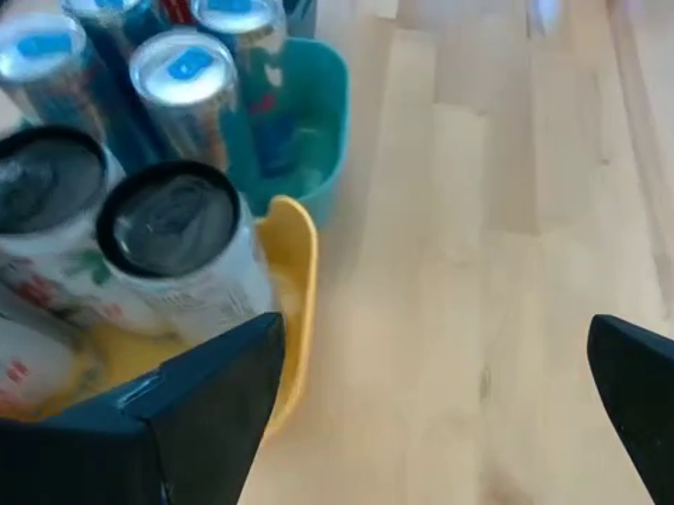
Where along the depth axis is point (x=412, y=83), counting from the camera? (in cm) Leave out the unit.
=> 43.0
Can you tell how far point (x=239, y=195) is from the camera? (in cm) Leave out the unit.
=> 17.9
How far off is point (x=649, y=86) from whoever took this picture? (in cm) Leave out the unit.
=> 42.9
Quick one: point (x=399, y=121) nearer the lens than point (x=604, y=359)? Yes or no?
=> no
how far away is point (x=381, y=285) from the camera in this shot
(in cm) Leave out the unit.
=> 33.5
